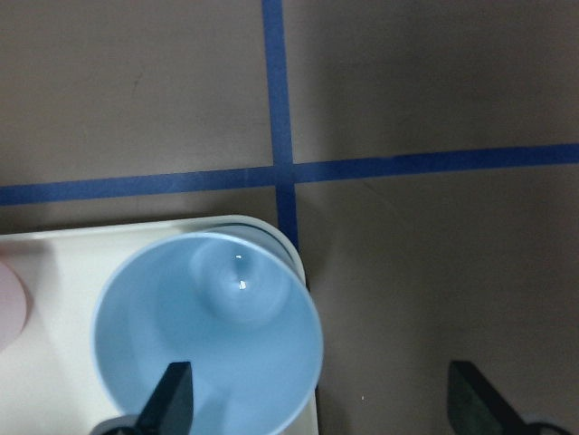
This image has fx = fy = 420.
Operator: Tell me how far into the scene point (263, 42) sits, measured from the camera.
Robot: Approx. 20.4 cm.
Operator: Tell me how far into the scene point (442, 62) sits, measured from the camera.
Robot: Approx. 20.4 cm.
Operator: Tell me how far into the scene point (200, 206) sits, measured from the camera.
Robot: Approx. 21.6 cm.
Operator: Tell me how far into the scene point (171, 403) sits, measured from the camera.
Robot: Approx. 11.9 cm.
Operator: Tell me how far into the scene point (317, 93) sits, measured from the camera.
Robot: Approx. 20.7 cm.
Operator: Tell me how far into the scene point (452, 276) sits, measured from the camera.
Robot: Approx. 21.9 cm.
